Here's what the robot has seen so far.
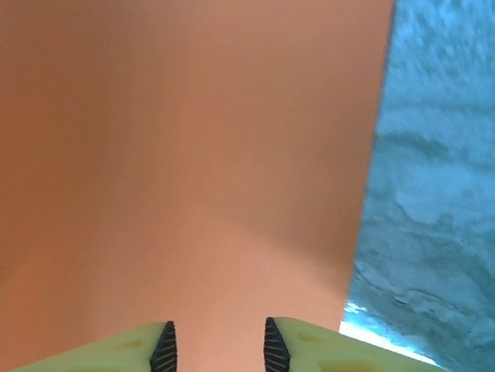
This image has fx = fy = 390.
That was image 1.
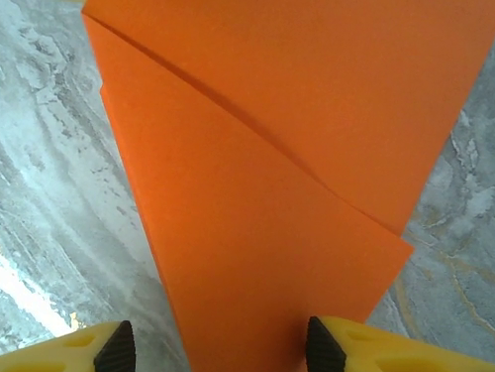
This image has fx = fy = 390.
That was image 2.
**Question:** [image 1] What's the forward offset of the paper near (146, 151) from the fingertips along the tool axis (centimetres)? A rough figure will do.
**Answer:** roughly 7 cm

